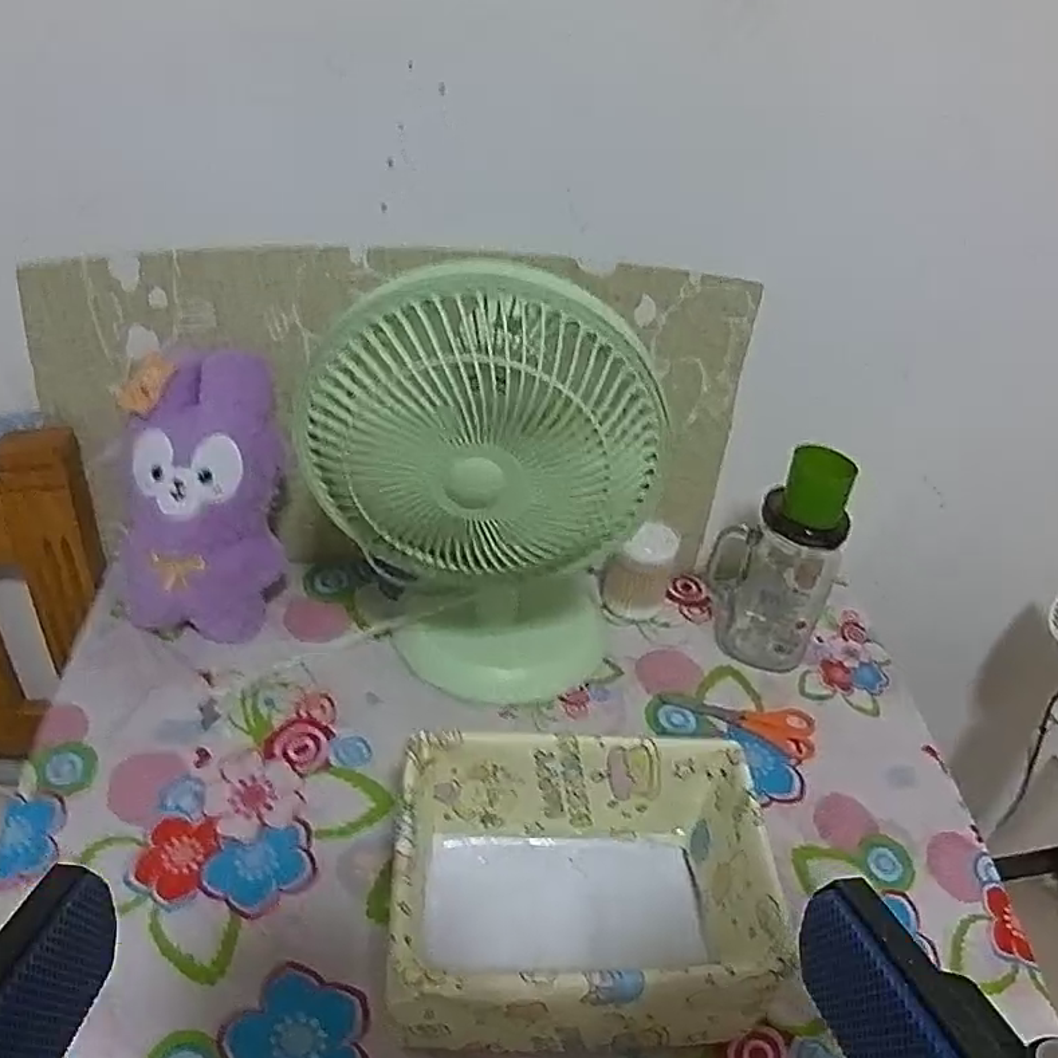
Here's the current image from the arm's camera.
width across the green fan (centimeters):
21.2
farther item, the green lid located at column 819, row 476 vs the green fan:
green lid
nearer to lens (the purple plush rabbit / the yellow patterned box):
yellow patterned box
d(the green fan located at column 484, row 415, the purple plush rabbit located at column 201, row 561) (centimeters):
28.9
